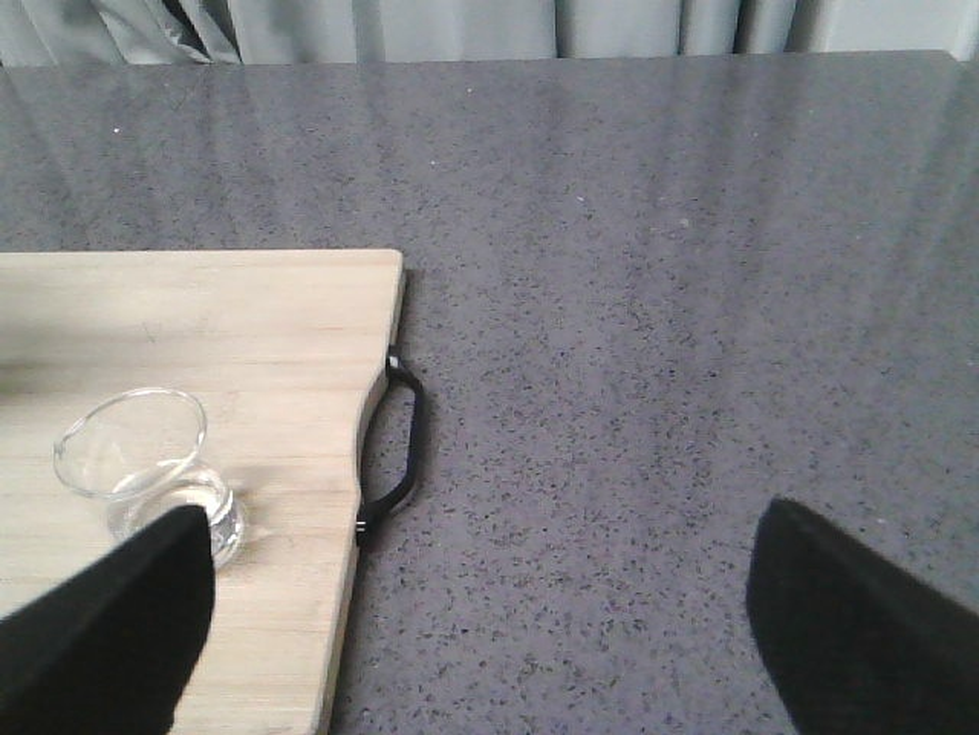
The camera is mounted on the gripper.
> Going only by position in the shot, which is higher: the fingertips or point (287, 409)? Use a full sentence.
In the shot, point (287, 409) appears higher than the fingertips.
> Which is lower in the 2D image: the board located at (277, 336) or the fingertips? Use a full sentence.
The fingertips are lower in the 2D image.
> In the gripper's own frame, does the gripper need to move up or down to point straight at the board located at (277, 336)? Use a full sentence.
In the gripper frame, pointing straight at the board located at (277, 336) requires the gripper to move down.
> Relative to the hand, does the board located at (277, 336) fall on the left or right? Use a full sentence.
Compared with the jaws, the board located at (277, 336) is off to the left.
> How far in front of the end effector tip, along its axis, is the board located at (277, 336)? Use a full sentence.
The board located at (277, 336) lies ahead of the gripper tips, along the gripper axis, by 27.1 cm.
